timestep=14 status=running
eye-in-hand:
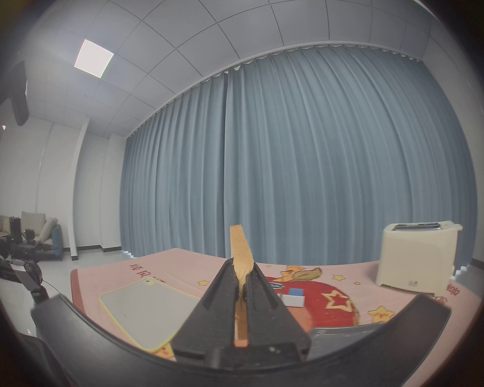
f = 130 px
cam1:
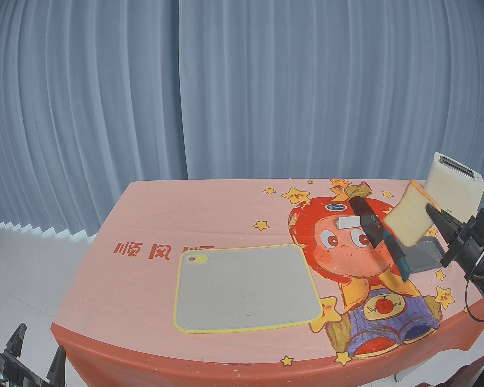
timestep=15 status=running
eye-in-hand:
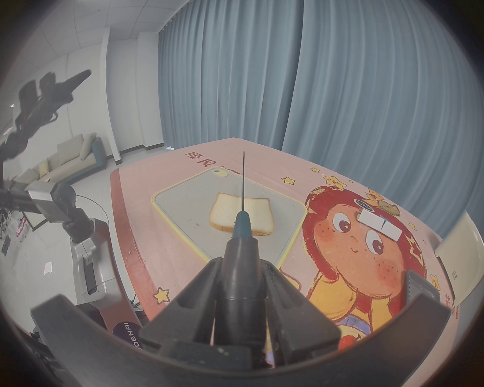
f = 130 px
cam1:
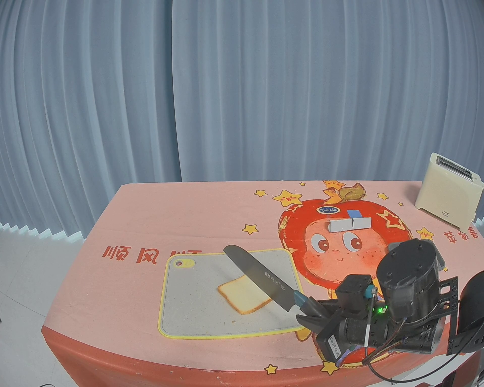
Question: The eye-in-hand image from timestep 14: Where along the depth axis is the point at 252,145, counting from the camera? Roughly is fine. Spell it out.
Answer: One hundred thirteen centimetres

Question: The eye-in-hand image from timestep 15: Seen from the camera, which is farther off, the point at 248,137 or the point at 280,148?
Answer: The point at 248,137

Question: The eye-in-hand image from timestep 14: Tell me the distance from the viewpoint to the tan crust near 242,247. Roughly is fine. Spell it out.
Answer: Ten centimetres

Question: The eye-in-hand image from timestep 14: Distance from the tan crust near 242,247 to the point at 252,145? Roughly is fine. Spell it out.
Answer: One hundred fourteen centimetres

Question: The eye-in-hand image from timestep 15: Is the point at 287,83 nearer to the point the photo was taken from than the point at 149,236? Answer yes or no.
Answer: No

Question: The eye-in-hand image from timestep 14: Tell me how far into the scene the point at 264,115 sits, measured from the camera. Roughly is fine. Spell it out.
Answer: One hundred eight centimetres

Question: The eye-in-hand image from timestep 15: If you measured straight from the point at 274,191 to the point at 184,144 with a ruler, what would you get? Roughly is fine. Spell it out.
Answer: Two hundred thirty-three centimetres

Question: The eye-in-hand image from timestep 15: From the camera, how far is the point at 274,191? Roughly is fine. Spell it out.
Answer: Twenty-eight centimetres

